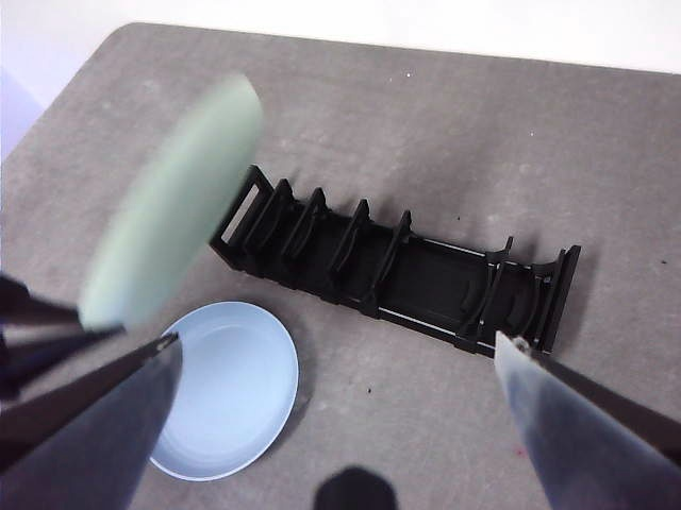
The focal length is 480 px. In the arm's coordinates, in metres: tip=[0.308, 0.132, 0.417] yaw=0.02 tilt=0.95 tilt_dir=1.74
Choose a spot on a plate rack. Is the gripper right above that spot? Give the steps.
Plate rack: at (399, 265)
Spot straight below the gripper: (425, 498)
Error right in the image ≈ -0.009 m
Error up in the image ≈ 0.249 m
Image right, in the arm's axes = (cos(yaw), sin(yaw)) = (cos(0.02), sin(0.02)) = (1.000, 0.020)
Image up, in the arm's axes = (-sin(yaw), cos(yaw)) = (-0.020, 1.000)
Move = error right * image right + error up * image up = -0.009 * (1.000, 0.020) + 0.249 * (-0.020, 1.000) = (-0.014, 0.249) m
Goal = tip + move = (0.308, 0.132) + (-0.014, 0.249) = (0.294, 0.381) m
Distance to move = sqrt((-0.014)^2 + 0.249^2) = 0.249 m
Lined up (within 0.02 m)? 0.249 >= 0.02, so no
